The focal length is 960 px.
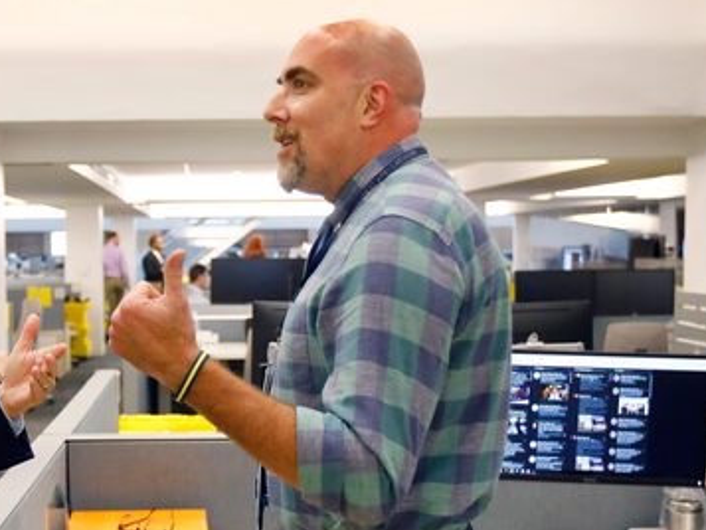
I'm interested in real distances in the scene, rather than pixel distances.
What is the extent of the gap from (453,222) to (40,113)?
3838 millimetres

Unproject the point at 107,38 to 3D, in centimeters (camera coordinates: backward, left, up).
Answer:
(-454, 117, 108)

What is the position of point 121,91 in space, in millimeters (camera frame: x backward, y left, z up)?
(-4583, 1115, 831)

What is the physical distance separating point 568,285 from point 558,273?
0.58ft

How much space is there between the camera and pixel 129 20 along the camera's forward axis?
4562 millimetres

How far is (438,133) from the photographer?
5.38m

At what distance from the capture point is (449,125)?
17.3ft

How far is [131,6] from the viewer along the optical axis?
457 centimetres

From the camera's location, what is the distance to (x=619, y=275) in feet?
20.0

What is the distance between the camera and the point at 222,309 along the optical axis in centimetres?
668

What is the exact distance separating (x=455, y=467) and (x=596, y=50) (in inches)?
160

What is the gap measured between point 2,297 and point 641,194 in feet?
26.9

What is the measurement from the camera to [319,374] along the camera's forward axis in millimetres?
1154

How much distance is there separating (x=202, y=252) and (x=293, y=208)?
761 cm

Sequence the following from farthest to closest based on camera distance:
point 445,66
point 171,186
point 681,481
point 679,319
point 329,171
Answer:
point 171,186 → point 445,66 → point 679,319 → point 681,481 → point 329,171

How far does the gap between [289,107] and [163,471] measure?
1048 mm

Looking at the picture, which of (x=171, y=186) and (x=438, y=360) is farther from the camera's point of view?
(x=171, y=186)

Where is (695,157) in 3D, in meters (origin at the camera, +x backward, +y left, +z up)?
(-5.49, -1.76, 0.55)

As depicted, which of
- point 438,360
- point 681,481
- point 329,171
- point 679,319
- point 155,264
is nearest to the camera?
point 438,360

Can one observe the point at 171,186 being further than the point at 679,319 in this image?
Yes

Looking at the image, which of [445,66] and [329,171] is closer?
[329,171]

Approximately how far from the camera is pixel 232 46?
464 cm

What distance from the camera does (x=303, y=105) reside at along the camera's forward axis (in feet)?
4.10
